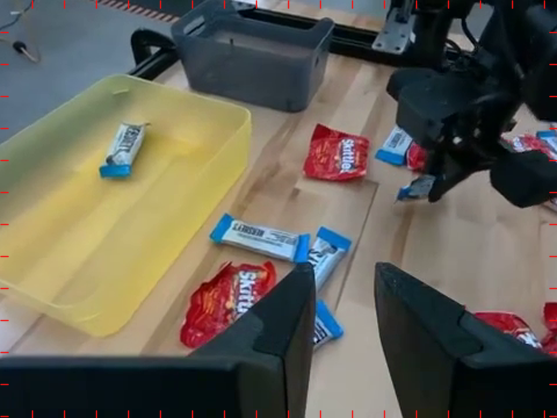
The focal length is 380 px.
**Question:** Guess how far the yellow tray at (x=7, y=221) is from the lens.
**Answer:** 362mm

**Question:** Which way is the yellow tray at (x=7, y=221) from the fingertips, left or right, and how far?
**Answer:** Left: 307mm

